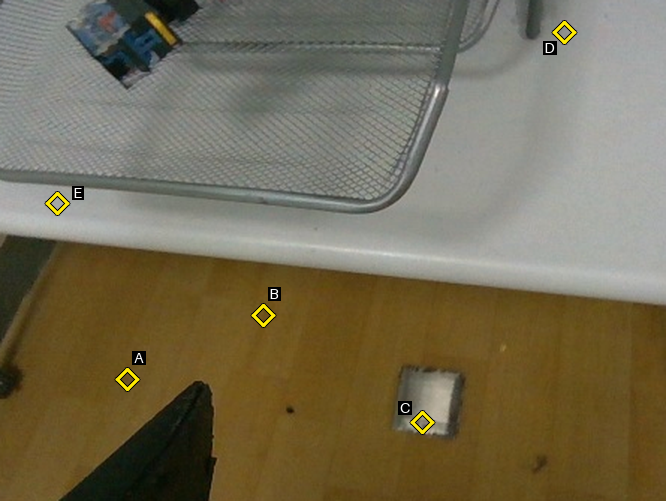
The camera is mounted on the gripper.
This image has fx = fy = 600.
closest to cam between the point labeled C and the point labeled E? the point labeled E
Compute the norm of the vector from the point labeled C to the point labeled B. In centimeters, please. 39.7cm
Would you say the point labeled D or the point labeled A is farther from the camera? the point labeled A
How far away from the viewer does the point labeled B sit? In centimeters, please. 124.5cm
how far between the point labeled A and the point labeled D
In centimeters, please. 111.3cm
